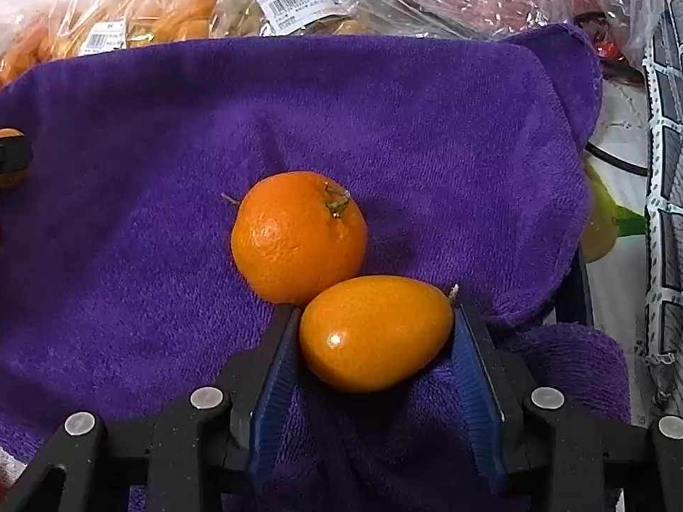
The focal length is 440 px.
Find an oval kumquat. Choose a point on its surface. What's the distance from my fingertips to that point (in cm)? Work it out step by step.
Where the fingertips would meet: pixel (380, 325), depth ≈ 12.9 cm
Oval kumquat: pixel (375, 333), depth ≈ 10.4 cm
Ahead = object depth - fingertip depth = 10.4 - 12.9 = -2.5 cm
Right of the fingertips ≈ -0.1 cm
Down from the fingertips ≈ -0.5 cm
Straight-line distance = √(ahead² + right² + down²) = √((-2.5)² + (-0.1)² + (-0.5)²) = 2.6 cm
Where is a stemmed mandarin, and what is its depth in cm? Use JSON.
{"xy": [297, 235], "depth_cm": 12.0}
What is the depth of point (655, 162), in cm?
15.3
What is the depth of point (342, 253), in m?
0.12
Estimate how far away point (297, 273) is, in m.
0.12
